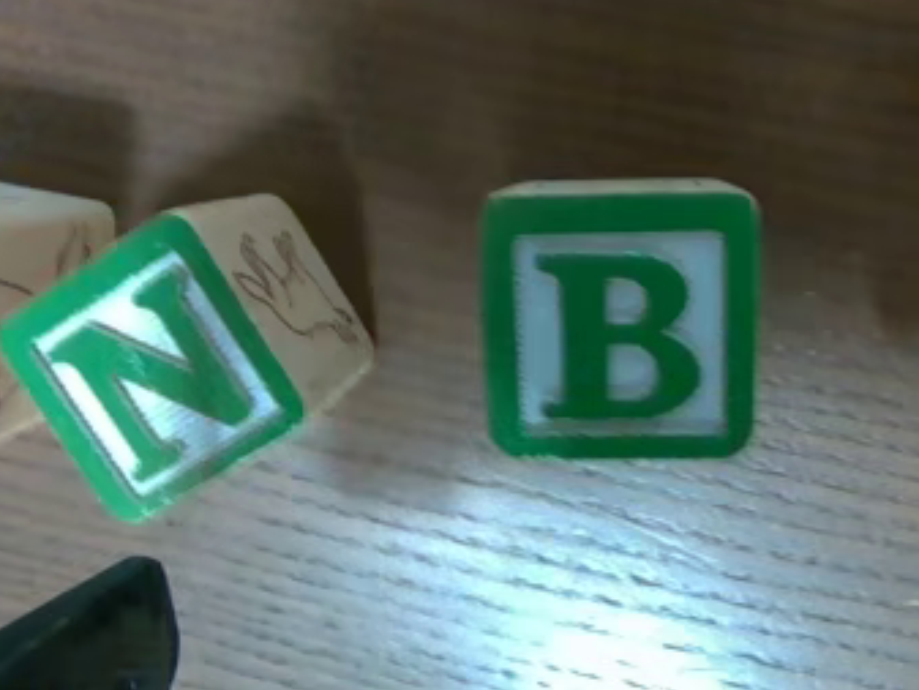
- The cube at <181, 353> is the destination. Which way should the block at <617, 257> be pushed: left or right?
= left
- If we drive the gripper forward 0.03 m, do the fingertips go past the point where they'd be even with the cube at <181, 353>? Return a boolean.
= True
